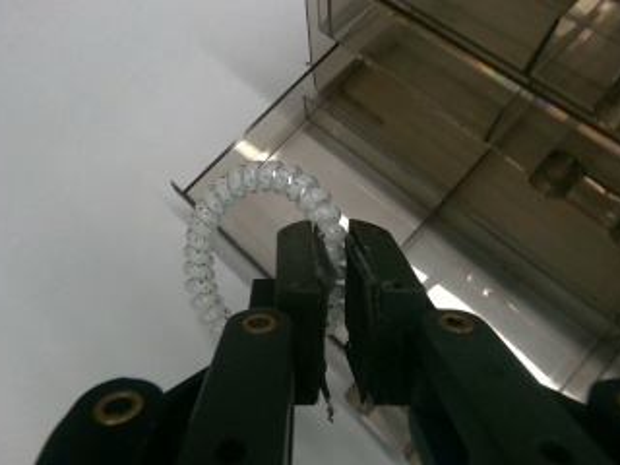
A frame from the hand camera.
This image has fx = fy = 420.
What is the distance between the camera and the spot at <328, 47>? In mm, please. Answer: About 176 mm.
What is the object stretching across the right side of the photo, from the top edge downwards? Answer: It is a see-through plastic organizer with drawers or compartments.
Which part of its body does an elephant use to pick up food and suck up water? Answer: An elephant uses its trunk to pick up food and suck up water.
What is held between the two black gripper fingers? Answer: A clear, spiral coil hair tie is held between the gripper fingers.
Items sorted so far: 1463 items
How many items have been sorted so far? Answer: 1463 items
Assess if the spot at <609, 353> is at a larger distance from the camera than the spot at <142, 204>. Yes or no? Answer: No.
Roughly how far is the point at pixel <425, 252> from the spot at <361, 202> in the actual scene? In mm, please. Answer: About 34 mm.
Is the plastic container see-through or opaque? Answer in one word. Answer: See-through
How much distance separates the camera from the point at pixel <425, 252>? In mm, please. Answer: About 172 mm.
